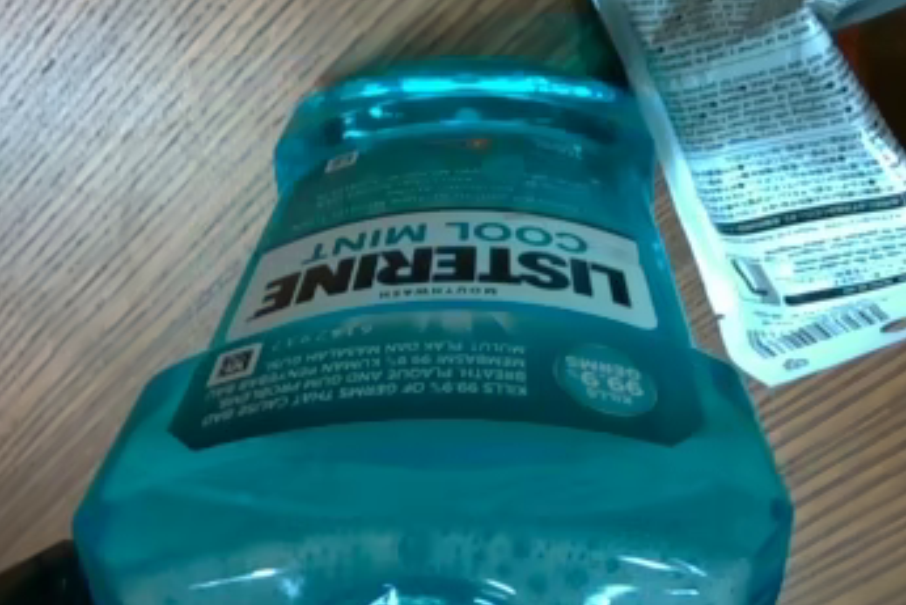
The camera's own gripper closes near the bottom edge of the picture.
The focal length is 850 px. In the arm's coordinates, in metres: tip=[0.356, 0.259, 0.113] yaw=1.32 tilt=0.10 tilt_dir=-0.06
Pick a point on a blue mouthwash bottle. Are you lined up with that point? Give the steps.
Blue mouthwash bottle: pixel (433, 519)
Where the gripper would land: (508, 156)
Gap right in the image ≈ -0.006 m
Gap up in the image ≈ 0.021 m (measured parallel to the ground, though from here the point appears below the landing spot)
Image right, in the arm's axes = (cos(yaw), sin(yaw)) = (cos(1.32), sin(1.32)) = (0.248, 0.969)
Image up, in the arm's axes = (-sin(yaw), cos(yaw)) = (-0.969, 0.248)
Move = gap right * image right + gap up * image up = -0.006 * (0.248, 0.969) + 0.021 * (-0.969, 0.248) = (-0.022, -0.001) m
Target = tip + move = (0.356, 0.259) + (-0.022, -0.001) = (0.334, 0.258) m
Distance to move = sqrt((-0.022)^2 + (-0.001)^2) = 0.022 m
Lined up (within 0.02 m)? 0.022 >= 0.02, so no
